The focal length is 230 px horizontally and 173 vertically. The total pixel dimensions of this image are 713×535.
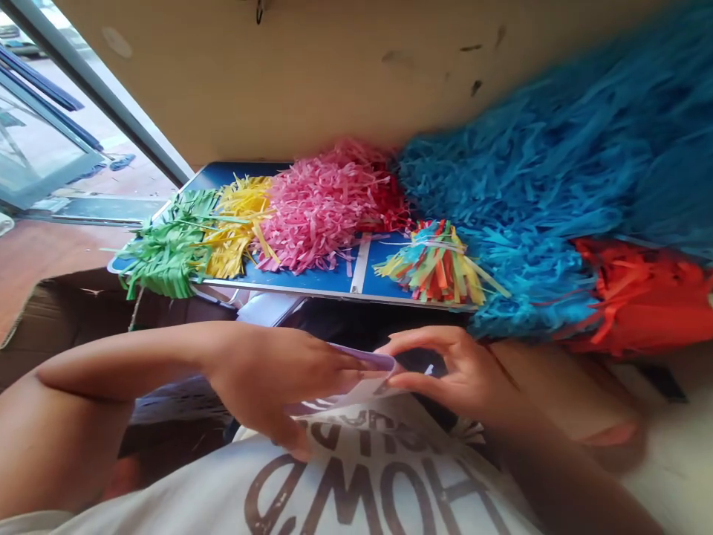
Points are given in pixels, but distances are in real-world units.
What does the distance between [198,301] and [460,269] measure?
31.74 inches

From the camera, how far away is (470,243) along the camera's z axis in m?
0.509

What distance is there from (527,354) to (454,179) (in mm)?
581

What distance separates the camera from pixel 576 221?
1.455ft

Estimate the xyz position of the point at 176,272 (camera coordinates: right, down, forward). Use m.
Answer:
(-0.391, 0.015, 0.475)

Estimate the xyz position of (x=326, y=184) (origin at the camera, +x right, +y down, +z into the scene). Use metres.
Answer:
(-0.073, -0.264, 0.557)

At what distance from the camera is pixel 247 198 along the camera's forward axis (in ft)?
1.910

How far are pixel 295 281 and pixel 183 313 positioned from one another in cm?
46.6

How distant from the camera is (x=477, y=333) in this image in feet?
1.618

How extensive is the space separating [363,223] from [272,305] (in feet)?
2.046

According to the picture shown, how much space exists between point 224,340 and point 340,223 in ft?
1.336

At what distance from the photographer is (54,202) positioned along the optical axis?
131.2cm

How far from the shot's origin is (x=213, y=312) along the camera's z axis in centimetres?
81.8

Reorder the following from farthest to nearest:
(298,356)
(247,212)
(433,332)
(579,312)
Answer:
1. (247,212)
2. (579,312)
3. (433,332)
4. (298,356)

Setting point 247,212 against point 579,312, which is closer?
point 579,312

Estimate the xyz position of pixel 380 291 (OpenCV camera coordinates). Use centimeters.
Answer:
(4.4, 6.1, 45.4)

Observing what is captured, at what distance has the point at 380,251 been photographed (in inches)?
20.41

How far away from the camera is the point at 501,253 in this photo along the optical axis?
0.472 metres

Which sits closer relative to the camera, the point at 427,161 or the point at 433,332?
the point at 433,332

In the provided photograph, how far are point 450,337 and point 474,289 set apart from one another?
26.7 cm

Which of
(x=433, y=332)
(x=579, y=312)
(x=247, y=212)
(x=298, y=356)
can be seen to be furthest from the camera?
(x=247, y=212)

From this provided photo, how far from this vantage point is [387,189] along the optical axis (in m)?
0.569
